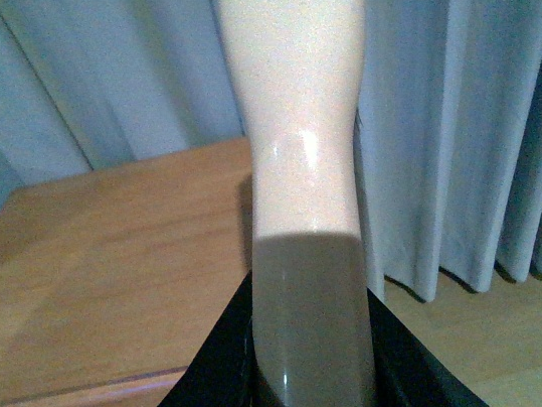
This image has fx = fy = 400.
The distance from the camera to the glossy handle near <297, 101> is 8.8 cm.
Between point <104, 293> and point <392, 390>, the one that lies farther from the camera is point <104, 293>.
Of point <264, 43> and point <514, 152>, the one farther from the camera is point <514, 152>.
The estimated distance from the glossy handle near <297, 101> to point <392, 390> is 5.9 cm.
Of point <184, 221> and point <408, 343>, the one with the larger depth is point <184, 221>.
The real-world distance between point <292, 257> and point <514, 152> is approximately 79.6 cm.
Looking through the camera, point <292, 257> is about 7.6 cm away.
